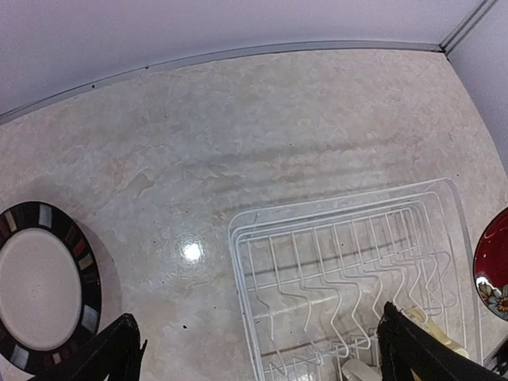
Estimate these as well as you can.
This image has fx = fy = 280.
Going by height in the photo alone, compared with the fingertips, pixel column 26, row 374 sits lower.
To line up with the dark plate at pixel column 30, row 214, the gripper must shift left.
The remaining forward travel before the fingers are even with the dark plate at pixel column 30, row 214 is 179mm.
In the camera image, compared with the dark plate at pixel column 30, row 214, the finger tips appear lower.
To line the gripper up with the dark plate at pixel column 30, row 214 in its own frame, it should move 291mm left and 64mm down.
